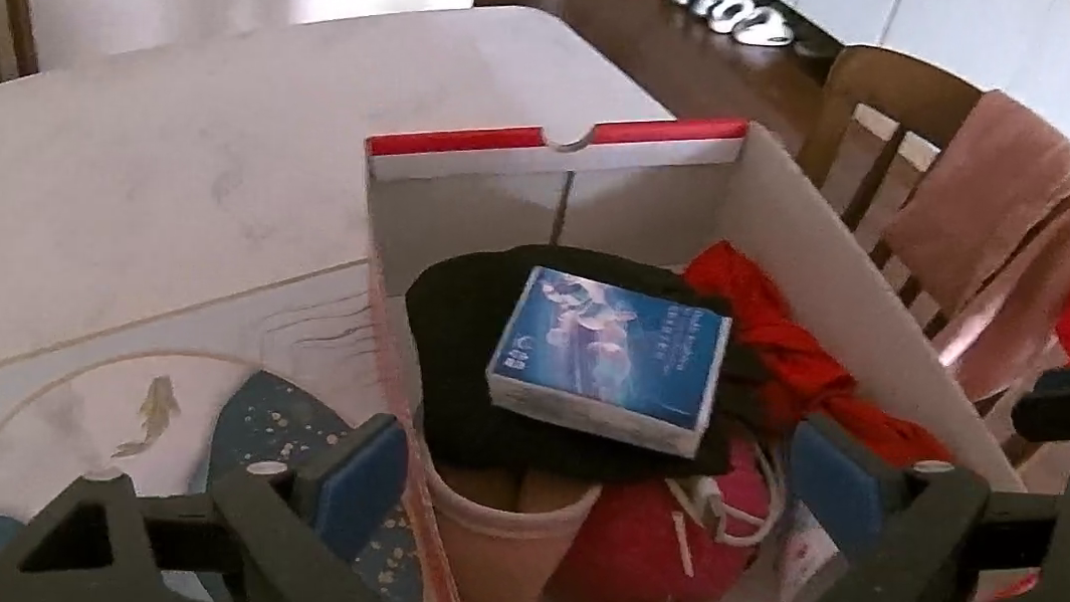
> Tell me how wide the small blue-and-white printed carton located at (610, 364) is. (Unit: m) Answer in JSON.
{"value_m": 0.077}
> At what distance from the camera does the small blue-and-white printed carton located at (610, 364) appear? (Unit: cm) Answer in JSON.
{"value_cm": 25.7}
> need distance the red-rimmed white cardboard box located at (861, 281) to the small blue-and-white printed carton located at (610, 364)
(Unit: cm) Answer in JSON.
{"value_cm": 14.1}
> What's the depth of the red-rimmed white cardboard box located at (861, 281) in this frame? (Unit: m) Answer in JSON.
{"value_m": 0.332}
